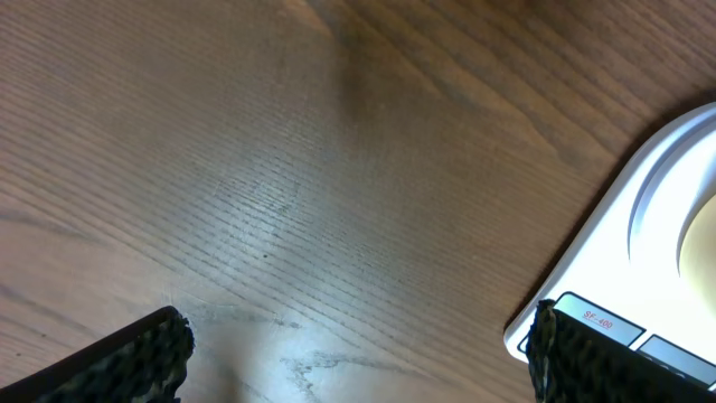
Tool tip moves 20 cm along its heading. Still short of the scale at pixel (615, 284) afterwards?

no

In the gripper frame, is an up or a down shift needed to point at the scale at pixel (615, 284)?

down

